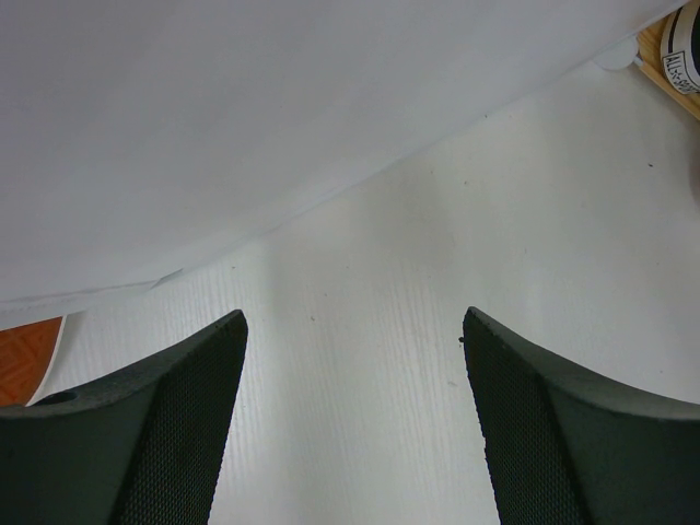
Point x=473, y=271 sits 338 millimetres from the camera.
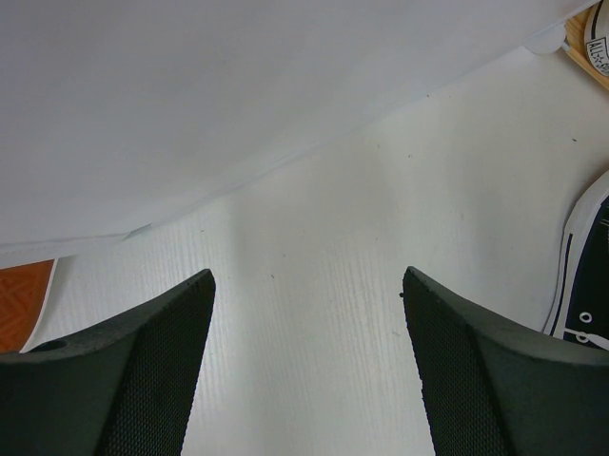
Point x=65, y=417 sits 62 millimetres from the camera.
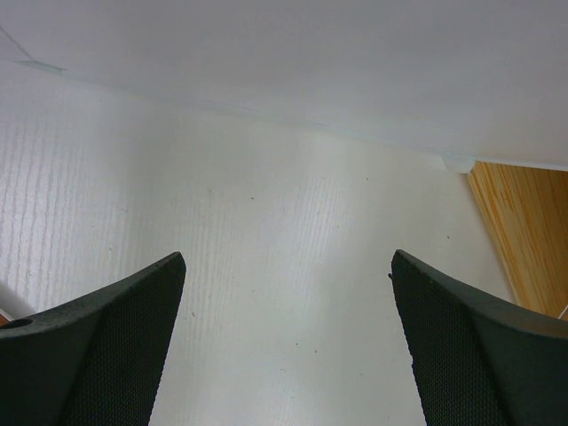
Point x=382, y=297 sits 401 millimetres from the camera.
